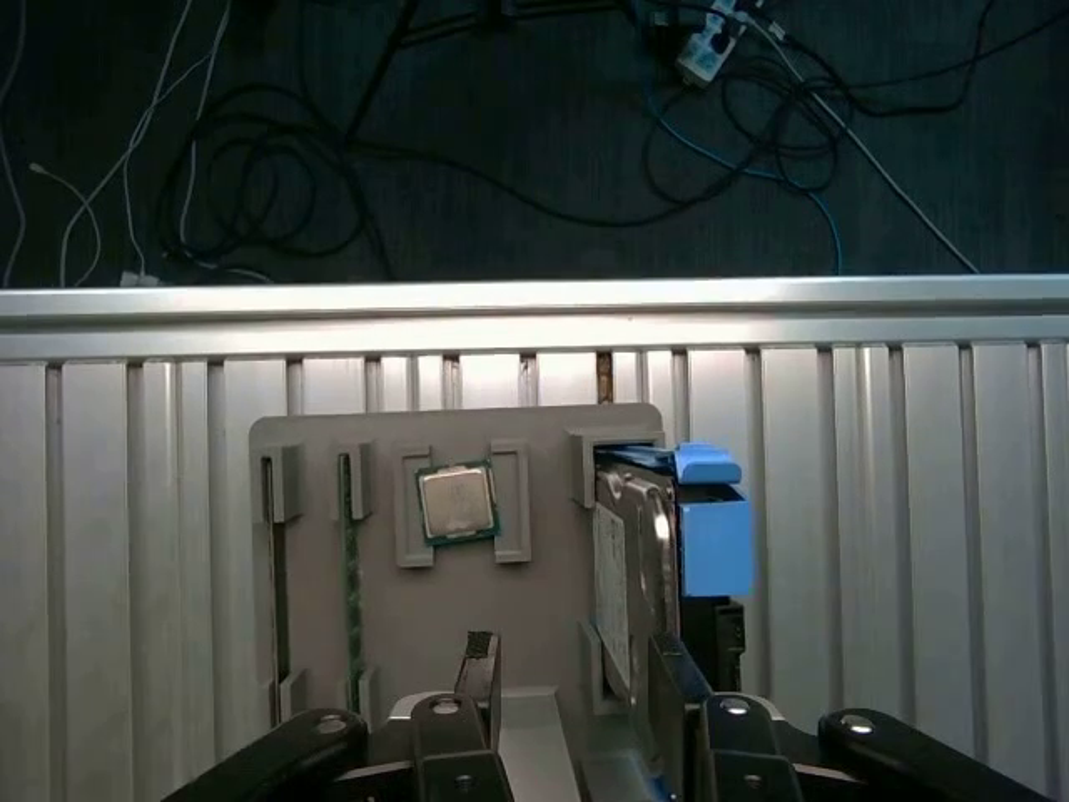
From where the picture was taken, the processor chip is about 32.0 cm away.
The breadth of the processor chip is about 3.5 cm.
